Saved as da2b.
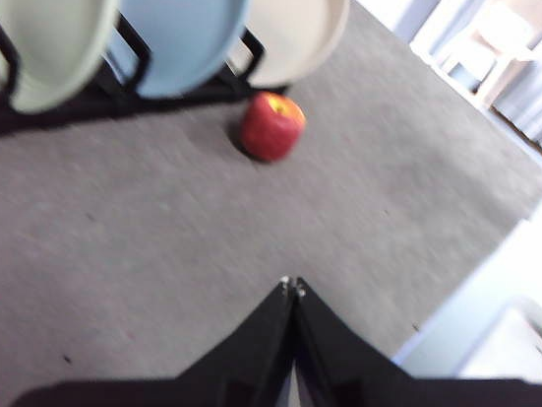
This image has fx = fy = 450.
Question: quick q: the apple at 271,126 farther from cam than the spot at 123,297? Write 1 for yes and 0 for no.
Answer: 1

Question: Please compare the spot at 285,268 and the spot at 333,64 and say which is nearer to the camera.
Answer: The spot at 285,268

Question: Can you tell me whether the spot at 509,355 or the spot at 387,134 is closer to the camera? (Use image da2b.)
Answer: The spot at 509,355

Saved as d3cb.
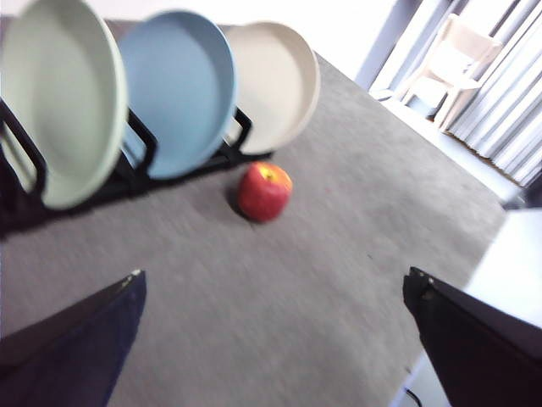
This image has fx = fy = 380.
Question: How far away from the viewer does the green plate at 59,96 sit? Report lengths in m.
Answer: ~0.40 m

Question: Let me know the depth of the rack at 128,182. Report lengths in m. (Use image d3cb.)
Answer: ~0.45 m

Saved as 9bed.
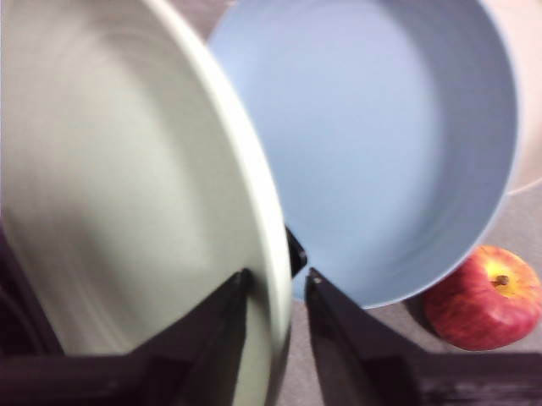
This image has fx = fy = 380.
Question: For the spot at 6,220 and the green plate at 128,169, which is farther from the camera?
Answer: The spot at 6,220

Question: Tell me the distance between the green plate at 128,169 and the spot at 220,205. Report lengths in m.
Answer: ~0.06 m

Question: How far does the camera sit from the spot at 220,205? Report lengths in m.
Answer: ~0.15 m

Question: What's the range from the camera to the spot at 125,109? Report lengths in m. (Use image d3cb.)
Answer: ~0.34 m

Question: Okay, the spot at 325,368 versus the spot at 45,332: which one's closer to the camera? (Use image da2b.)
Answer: The spot at 325,368

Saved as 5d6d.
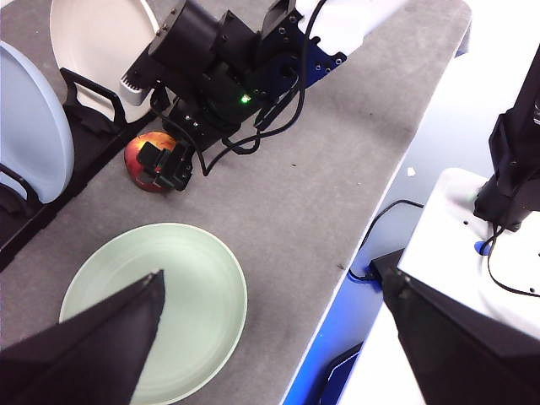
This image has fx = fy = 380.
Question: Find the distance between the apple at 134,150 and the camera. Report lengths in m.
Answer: ~0.47 m

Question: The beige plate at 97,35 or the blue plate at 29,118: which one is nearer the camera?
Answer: The blue plate

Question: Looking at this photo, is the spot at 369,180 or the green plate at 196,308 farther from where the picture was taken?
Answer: The spot at 369,180

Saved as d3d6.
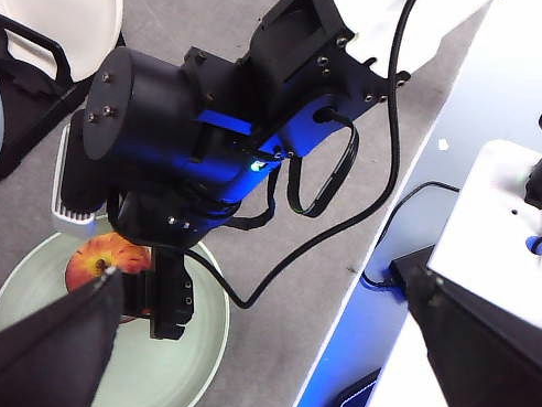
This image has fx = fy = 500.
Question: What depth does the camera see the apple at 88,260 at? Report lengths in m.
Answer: ~0.38 m

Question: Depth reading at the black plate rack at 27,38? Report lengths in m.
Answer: ~0.51 m

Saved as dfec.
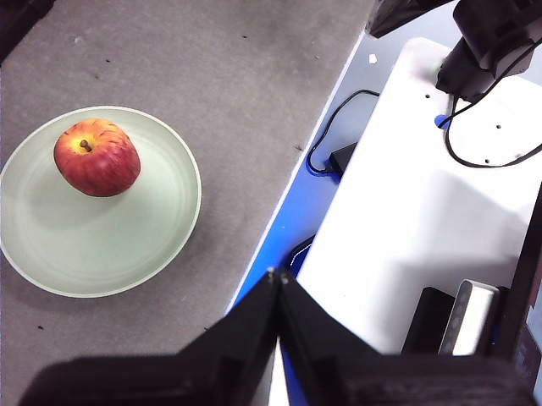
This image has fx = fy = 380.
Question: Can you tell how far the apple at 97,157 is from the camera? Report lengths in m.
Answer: ~0.33 m

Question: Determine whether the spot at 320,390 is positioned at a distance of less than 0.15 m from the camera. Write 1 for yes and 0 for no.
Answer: 1

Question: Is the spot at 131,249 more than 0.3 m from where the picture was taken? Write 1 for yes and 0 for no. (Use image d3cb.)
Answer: 1

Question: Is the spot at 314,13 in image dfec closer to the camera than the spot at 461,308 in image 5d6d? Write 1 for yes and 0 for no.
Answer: 0

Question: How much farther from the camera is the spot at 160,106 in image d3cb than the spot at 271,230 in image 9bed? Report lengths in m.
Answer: 0.38 m

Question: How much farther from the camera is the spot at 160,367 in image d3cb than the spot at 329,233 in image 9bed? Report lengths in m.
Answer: 0.10 m

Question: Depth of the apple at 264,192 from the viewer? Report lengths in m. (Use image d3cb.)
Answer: ~0.48 m

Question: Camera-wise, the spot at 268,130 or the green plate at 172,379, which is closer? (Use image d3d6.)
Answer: The spot at 268,130

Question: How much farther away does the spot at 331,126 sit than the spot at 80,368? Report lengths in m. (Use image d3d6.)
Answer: ~0.15 m

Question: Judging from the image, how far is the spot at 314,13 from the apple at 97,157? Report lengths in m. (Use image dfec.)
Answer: ~0.33 m

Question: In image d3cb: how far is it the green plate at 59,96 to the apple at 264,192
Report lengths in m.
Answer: ~0.24 m

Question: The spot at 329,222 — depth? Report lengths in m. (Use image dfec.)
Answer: ~0.42 m

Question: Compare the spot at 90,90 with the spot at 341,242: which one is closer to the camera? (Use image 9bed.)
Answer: The spot at 90,90

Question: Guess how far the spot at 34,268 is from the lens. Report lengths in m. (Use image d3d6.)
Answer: ~0.45 m

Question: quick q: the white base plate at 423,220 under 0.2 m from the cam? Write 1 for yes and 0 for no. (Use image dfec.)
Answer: 0

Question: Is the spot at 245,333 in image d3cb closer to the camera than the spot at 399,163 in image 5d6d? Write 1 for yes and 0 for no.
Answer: 1

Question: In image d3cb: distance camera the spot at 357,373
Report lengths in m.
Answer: ~0.42 m

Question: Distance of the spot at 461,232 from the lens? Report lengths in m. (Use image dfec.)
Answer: ~0.43 m

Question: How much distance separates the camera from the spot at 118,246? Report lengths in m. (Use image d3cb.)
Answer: ~0.41 m

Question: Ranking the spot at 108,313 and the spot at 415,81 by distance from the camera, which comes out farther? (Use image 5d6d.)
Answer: The spot at 415,81

